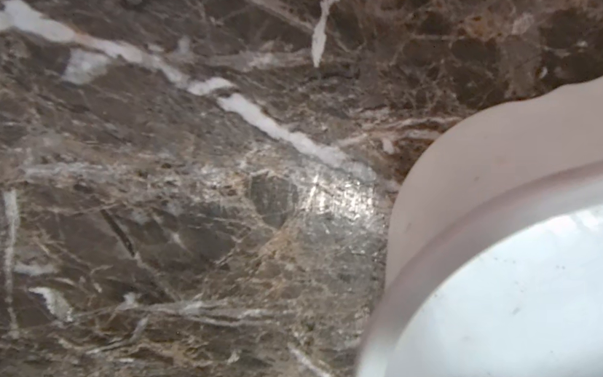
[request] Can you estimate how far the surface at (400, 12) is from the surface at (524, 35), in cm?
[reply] Taking depth into account, the surface at (524, 35) and the surface at (400, 12) are 3.5 cm apart.
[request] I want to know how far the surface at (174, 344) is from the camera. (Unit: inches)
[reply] The distance between the lens and the surface at (174, 344) is 7.4 in.
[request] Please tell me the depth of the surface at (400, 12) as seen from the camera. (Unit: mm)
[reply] The surface at (400, 12) lies at roughly 125 mm from the camera.
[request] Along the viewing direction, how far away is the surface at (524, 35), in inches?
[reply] The surface at (524, 35) is at a depth of 4.8 in.
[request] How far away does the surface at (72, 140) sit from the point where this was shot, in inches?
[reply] In camera coordinates, the surface at (72, 140) has a depth of 6.1 in.
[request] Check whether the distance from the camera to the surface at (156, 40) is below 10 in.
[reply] yes
